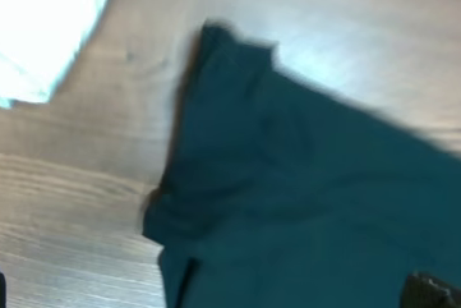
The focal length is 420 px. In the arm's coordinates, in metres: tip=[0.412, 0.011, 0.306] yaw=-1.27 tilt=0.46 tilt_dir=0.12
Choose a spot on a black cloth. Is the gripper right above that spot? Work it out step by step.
Black cloth: pixel (309, 206)
Where the gripper would land: (174, 172)
Gap right in the picture: about 0.137 m
Gap up in the picture: about -0.034 m
Picture right, in the arm's axes = (cos(yaw), sin(yaw)) = (cos(-1.27), sin(-1.27)) = (0.296, -0.955)
Picture up, in the arm's axes = (-sin(yaw), cos(yaw)) = (0.955, 0.296)
Move = gap right * picture right + gap up * picture up = 0.137 * (0.296, -0.955) + (-0.034) * (0.955, 0.296) = (0.008, -0.141) m
New position = tip + move = (0.412, 0.011) + (0.008, -0.141) = (0.420, -0.130) m
Distance to move = sqrt(0.008^2 + (-0.141)^2) = 0.141 m
Lined up (within 0.02 m)? 0.141 >= 0.02, so no
